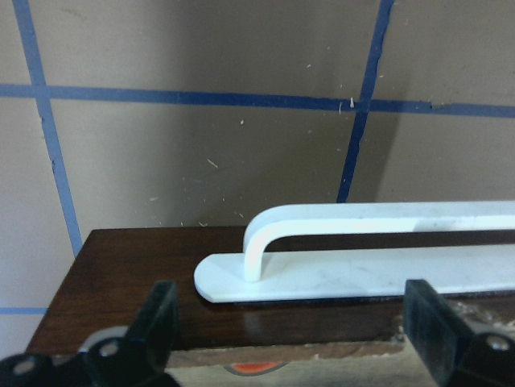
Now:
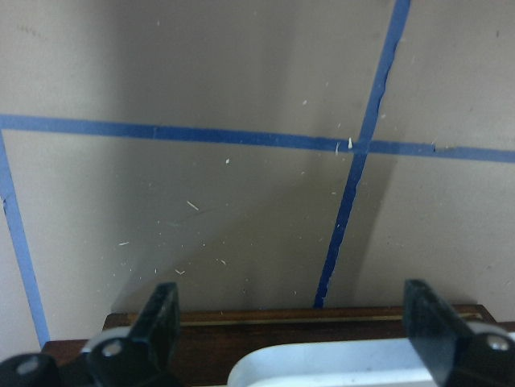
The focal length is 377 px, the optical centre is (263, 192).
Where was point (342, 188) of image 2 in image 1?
[346, 145]
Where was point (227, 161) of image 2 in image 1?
[241, 122]
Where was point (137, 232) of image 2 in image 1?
[165, 188]
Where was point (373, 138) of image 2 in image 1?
[373, 97]
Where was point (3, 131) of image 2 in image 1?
[51, 100]
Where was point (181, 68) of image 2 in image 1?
[199, 38]
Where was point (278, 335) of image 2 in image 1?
hidden
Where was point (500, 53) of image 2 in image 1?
[489, 13]
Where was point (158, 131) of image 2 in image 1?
[181, 96]
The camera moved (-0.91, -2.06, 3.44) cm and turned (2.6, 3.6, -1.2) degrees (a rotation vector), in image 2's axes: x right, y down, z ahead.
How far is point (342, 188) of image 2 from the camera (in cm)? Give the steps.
Match in image 1: (346, 145)
Lens distortion: small
Corrected for the turn = (346, 145) rotated by (-2.6, -3.6, 1.2) degrees = (322, 164)
Shift in y = 164 - 188 = -24 px
Pixels from centre = 164 - 192 = -28 px
Depth = (focal length * move down - pixels from centre * move ahead) / shift = (377 * (-2.06) - (-28) * 3.44) / (-24) = (-776.62 - (-96.32)) / (-24) = -680.3 / (-24) = 28.3 cm
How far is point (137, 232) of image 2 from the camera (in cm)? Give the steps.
Match in image 1: (165, 188)
Lens distortion: small
Corrected for the turn = (165, 188) rotated by (-2.6, -3.6, 1.2) degrees = (139, 203)
Shift in y = 203 - 232 = -29 px
Pixels from centre = 203 - 192 = 11 px
Depth = (focal length * move down - pixels from centre * move ahead) / shift = (377 * (-2.06) - 11 * 3.44) / (-29) = (-776.62 - 37.84) / (-29) = -814.46 / (-29) = 28.1 cm
